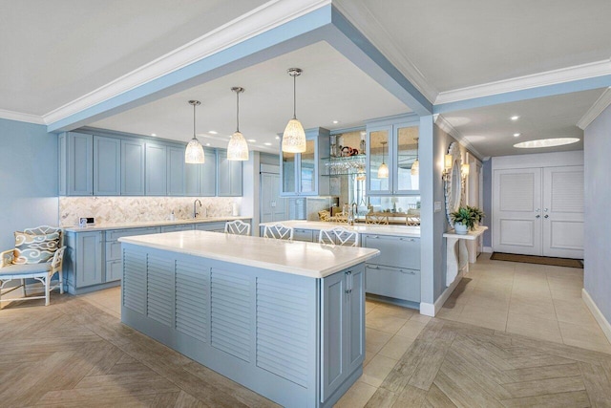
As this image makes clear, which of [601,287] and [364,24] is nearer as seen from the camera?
[364,24]

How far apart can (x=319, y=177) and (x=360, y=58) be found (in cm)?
296

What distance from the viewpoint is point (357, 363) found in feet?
7.77

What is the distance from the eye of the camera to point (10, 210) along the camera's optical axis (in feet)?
14.2

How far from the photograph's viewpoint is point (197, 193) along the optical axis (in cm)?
653

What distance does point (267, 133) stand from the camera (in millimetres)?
5367

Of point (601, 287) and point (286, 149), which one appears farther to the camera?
point (601, 287)

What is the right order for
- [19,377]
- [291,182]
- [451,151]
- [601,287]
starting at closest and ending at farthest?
[19,377] → [601,287] → [451,151] → [291,182]

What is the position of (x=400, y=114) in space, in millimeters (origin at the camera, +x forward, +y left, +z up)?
(4039, -1258, 1189)

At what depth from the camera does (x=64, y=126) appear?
4.28 meters

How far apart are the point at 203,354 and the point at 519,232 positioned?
25.5 feet

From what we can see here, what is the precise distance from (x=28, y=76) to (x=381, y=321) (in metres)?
4.48

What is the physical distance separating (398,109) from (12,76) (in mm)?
4169

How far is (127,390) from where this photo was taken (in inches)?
88.7

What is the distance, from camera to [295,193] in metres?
5.23

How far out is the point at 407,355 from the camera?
2727 millimetres

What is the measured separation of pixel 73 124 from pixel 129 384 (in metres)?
3.55

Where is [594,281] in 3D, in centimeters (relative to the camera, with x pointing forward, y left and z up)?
(367, -348, -93)

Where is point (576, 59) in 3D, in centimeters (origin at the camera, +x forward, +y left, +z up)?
(259, -230, 123)

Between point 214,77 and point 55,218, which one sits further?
point 55,218

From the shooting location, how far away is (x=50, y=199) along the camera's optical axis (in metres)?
4.72

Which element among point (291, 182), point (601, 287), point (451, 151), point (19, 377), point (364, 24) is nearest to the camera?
point (364, 24)

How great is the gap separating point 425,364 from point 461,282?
292cm
